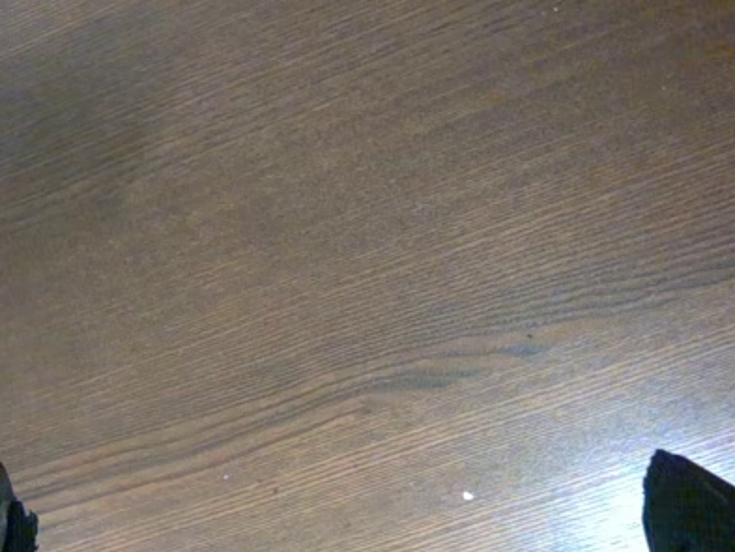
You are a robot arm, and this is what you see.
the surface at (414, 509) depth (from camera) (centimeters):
33
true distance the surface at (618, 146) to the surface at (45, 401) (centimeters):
35
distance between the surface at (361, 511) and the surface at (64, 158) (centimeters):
27
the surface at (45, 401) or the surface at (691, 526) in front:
surface at (691, 526)
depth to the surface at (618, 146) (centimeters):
34
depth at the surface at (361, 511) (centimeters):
33
